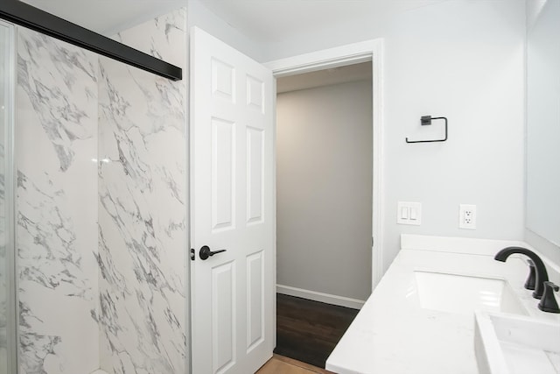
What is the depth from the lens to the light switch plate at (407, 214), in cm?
179.9
